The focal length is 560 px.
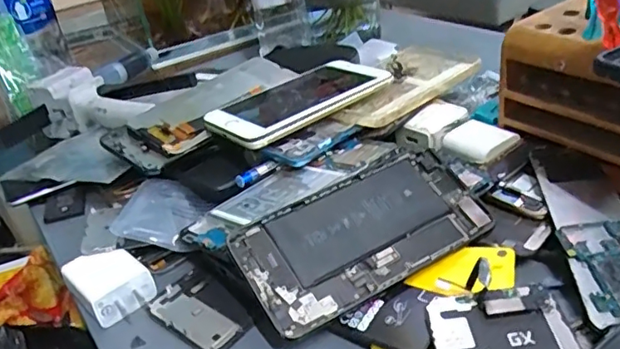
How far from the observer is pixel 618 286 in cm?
28.9

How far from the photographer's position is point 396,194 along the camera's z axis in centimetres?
35.5

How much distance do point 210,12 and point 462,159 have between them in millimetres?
541

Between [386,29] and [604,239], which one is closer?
[604,239]

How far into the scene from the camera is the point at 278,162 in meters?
0.424

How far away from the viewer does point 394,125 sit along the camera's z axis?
0.450 metres

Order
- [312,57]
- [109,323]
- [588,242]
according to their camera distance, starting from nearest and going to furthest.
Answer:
1. [588,242]
2. [109,323]
3. [312,57]

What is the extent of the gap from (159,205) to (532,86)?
0.290 m

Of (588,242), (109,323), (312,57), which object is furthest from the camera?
(312,57)

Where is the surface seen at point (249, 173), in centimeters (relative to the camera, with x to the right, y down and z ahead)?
(-4.4, -0.1, 40.9)

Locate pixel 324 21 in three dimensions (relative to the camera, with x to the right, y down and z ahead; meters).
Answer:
(0.019, -0.204, 0.741)

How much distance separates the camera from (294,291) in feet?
1.018

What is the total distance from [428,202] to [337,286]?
0.085 m

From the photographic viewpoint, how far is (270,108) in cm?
46.7

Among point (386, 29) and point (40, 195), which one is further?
point (386, 29)

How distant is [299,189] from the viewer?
0.384 metres

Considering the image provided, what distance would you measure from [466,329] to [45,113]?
0.436 metres

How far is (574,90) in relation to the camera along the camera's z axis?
1.283 feet

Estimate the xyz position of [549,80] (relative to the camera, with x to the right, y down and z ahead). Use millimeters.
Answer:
(173, -68, 403)

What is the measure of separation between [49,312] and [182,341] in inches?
25.10

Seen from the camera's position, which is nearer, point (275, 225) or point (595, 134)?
point (275, 225)

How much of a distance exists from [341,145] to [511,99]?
0.131 meters

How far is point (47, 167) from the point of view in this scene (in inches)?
19.15
